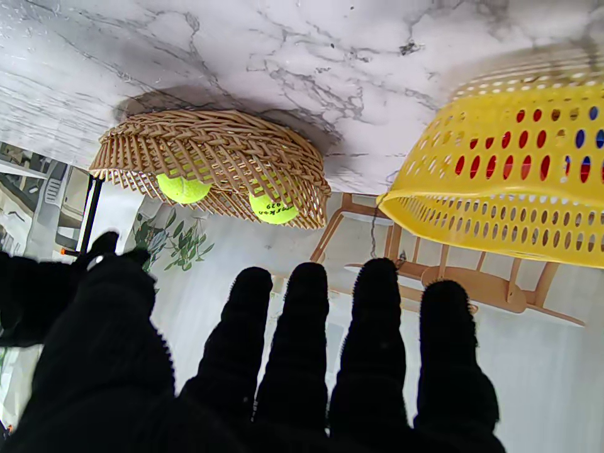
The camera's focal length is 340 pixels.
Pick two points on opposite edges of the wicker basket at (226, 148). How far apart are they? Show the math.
Physical span ≈ 24.7 cm
Edges: (102, 136), (327, 183)
Apparent span = √((327 - 102)² + (183 - 136)²) = 230 px
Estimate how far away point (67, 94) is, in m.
0.367
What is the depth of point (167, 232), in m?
1.062
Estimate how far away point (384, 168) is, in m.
0.363
